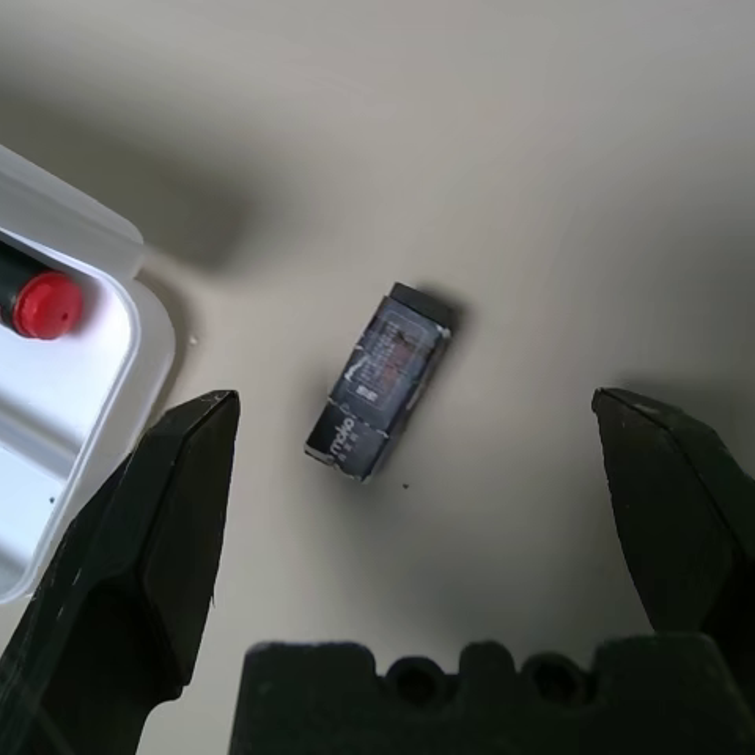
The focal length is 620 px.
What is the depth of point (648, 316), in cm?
13.1
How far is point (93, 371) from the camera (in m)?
0.154
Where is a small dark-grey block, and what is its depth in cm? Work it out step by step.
Location: (381, 384)
Edges: (337, 467), (428, 296)
Size in pixels = √((428 - 337)² + (467 - 296)²) = 194 px
Real size ≈ 4.2 cm
Depth = focal length · real size / size in pixels = 620 · 4.2 / 194 = 13.4 cm
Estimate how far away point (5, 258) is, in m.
0.150
